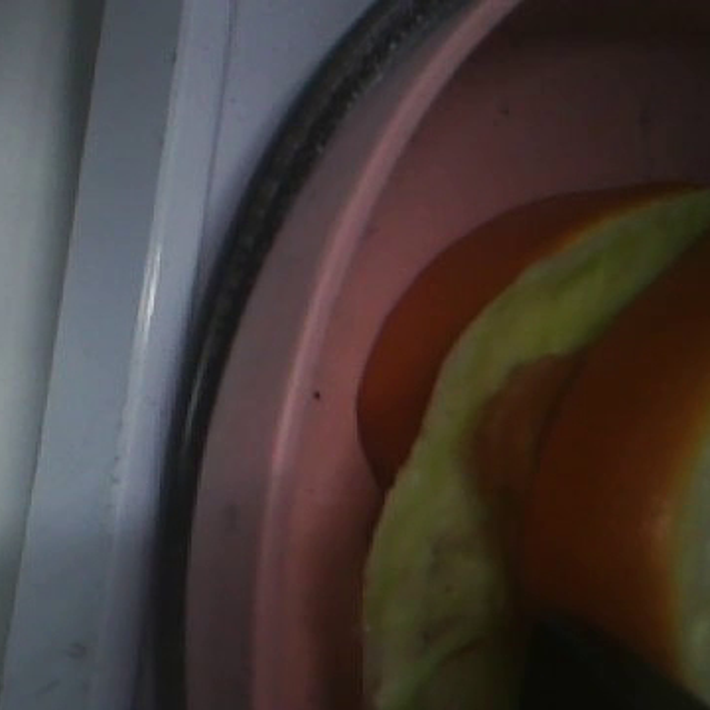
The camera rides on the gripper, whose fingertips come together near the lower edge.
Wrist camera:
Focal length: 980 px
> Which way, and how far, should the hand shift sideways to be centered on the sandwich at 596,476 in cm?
Roughly 4.8cm to the right for the sandwich at 596,476.
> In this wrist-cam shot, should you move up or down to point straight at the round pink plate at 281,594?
Go up.
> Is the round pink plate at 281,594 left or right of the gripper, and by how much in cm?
For the round pink plate at 281,594: 0.4cm to the right.
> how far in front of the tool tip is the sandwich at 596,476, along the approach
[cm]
1.9cm ahead.
